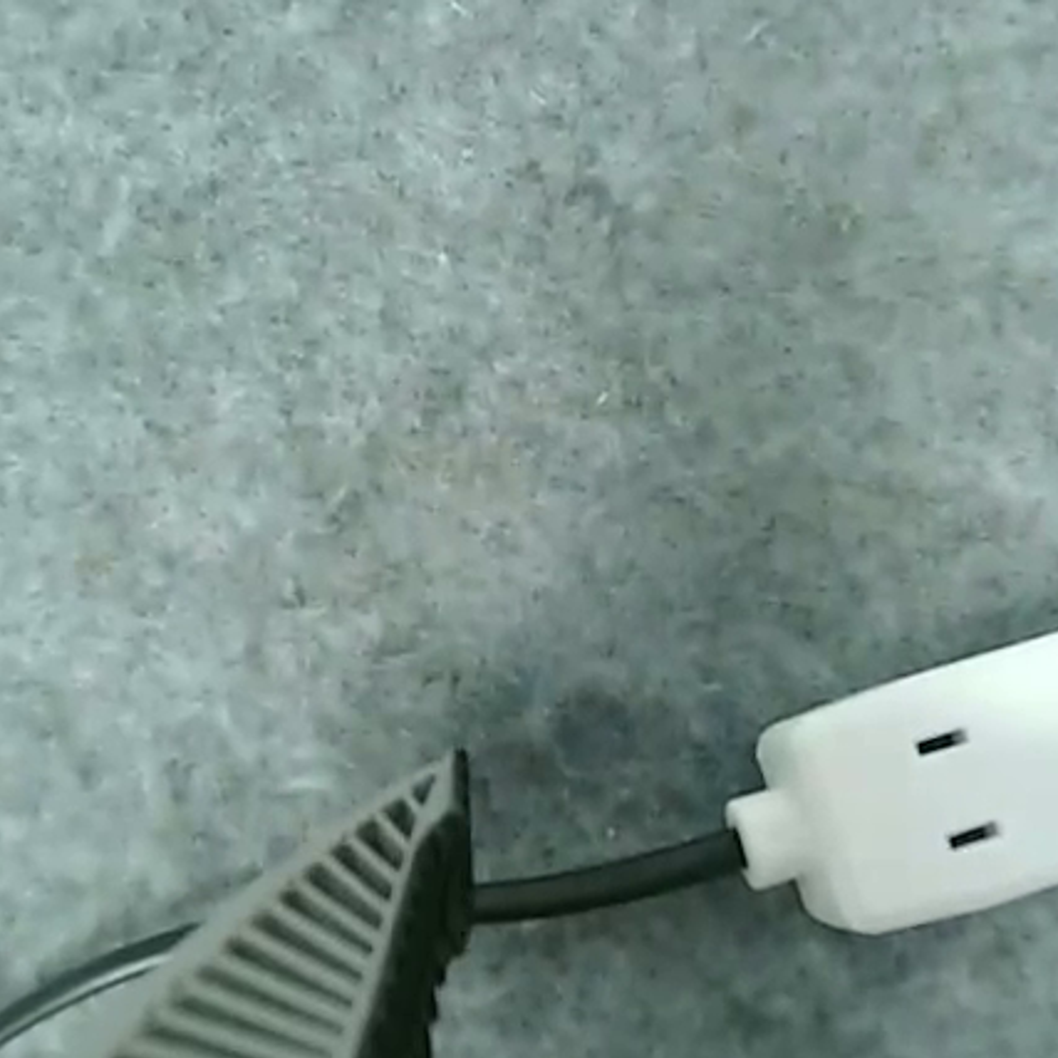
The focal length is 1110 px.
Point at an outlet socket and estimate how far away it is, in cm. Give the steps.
Pixel: (962, 776)
Edges: (918, 675), (995, 905)
Span in pixels = √((995 − 918)² + (905 − 675)²) = 243 px
Actual span ≈ 3.0 cm
Distance = focal length × actual span ÷ span in pixels = 1110 × 3.0 ÷ 243 = 13.7 cm
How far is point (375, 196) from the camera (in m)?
0.166
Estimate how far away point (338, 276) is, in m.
0.162
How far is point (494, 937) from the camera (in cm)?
14.8
